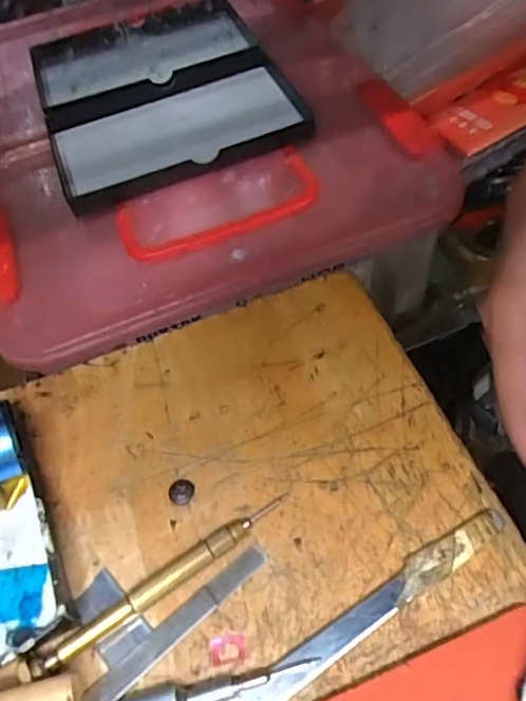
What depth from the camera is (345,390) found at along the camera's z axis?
0.272 meters

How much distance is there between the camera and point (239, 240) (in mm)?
373

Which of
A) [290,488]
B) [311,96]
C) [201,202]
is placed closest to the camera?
[290,488]

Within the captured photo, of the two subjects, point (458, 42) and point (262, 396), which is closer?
point (262, 396)

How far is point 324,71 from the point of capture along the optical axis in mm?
457

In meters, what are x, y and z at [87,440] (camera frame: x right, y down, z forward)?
(-0.079, 0.040, 0.273)

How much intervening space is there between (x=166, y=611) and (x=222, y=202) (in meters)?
0.252

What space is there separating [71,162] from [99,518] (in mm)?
267

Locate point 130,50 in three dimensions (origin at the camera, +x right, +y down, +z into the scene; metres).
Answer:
(-0.107, -0.243, 0.465)

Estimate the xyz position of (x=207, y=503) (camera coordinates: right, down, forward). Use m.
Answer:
(-0.023, 0.063, 0.252)

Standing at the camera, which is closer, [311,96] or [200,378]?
[200,378]

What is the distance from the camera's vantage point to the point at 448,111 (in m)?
0.460

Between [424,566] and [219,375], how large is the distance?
0.398 feet

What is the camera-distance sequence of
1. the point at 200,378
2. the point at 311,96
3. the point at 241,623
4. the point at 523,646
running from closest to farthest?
the point at 523,646 < the point at 241,623 < the point at 200,378 < the point at 311,96

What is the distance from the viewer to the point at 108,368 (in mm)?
293

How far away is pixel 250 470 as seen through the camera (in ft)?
0.844

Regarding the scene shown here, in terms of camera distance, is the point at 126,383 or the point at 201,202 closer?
the point at 126,383

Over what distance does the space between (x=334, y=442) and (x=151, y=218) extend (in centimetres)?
20.6

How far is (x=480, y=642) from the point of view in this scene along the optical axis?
0.208 metres

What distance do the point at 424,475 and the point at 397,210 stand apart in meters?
0.193

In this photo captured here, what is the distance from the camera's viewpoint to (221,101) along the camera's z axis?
1.401ft

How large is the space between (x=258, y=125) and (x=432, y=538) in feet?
0.974

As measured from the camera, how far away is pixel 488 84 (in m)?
0.461
